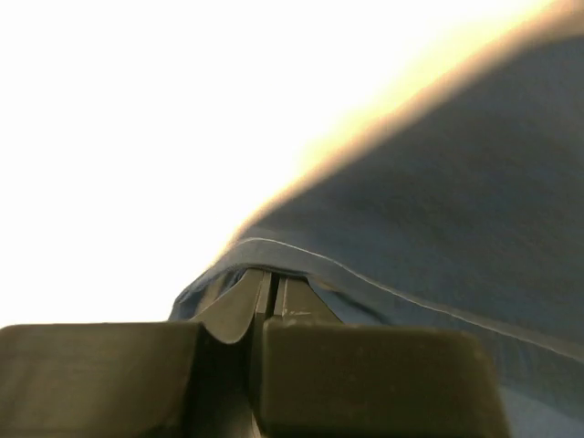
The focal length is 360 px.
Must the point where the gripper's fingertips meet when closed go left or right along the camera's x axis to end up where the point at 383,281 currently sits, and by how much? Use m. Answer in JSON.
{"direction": "right", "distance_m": 0.050}

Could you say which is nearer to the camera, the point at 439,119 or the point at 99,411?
the point at 99,411

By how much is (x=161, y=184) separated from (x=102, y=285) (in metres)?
0.081

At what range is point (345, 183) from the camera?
0.168 metres

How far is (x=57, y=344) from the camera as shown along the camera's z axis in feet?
0.110

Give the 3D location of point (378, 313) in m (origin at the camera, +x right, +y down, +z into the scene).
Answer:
(0.042, 0.044, 0.173)

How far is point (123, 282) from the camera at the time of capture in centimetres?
21.3

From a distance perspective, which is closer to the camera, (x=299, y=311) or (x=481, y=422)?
(x=481, y=422)

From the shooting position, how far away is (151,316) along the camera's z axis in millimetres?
222

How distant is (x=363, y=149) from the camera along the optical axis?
166 mm

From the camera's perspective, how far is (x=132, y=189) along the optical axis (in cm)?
18.7

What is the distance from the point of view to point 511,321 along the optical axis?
0.189 m

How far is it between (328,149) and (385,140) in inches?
1.02

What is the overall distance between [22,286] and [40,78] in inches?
5.20

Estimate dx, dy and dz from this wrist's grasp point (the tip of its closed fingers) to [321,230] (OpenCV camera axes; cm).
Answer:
(2.0, -1.3, 2.2)

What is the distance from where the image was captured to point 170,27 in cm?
15.3

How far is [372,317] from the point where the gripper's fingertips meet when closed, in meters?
0.059

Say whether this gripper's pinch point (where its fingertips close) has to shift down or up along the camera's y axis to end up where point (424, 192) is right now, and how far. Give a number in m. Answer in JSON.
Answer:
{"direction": "up", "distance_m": 0.030}

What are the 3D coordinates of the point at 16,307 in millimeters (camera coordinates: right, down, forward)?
(-178, 55, 230)

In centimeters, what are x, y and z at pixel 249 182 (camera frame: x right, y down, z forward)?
(-2.1, -2.0, 17.9)

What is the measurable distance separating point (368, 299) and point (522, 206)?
0.081m

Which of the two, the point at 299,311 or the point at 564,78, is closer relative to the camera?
the point at 299,311

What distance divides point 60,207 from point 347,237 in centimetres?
15.6

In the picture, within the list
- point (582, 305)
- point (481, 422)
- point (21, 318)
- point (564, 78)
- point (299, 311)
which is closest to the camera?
point (481, 422)

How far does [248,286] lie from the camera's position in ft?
0.348

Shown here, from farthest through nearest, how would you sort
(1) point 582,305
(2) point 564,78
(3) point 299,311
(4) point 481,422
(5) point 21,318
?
(5) point 21,318 → (1) point 582,305 → (2) point 564,78 → (3) point 299,311 → (4) point 481,422

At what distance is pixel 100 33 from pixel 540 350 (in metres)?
0.278
